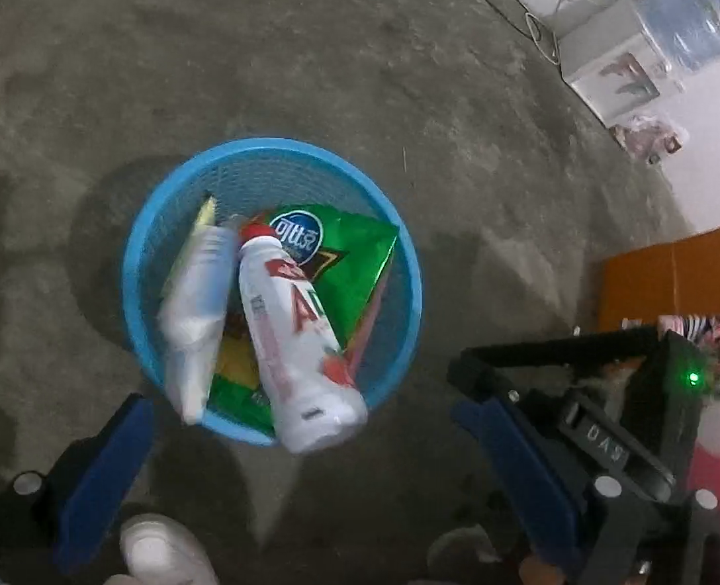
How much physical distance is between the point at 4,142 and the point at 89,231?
193mm

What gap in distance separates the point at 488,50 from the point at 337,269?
0.80m

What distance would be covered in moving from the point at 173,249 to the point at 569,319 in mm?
768

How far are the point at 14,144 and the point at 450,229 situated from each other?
0.67 metres

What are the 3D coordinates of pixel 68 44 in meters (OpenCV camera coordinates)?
(-0.416, -0.370, 0.401)

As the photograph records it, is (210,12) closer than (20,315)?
No

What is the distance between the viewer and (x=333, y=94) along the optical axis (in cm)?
58.8

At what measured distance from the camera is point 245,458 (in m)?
0.47

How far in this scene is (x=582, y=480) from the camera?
0.07m

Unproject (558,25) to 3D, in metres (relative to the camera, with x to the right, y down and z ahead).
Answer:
(0.689, -0.869, 1.022)

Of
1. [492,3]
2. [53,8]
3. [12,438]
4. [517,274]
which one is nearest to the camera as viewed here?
[12,438]

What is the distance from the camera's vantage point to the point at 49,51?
38.6 centimetres

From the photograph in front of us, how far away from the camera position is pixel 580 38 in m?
0.95

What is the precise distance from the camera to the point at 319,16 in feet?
1.98

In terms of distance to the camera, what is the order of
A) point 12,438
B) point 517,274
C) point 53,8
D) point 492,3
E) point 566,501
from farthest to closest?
point 492,3, point 517,274, point 53,8, point 12,438, point 566,501

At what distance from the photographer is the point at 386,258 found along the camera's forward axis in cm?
35.0

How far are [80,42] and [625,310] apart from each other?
1.15 metres

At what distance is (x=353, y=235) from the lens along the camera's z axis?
35.9cm

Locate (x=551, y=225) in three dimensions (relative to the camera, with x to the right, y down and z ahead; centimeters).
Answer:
(41.1, -13.8, 79.4)

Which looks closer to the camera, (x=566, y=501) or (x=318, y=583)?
(x=566, y=501)

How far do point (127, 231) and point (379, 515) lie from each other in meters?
0.52

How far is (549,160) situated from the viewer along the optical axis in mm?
839

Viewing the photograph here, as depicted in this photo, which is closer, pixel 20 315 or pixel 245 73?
pixel 20 315
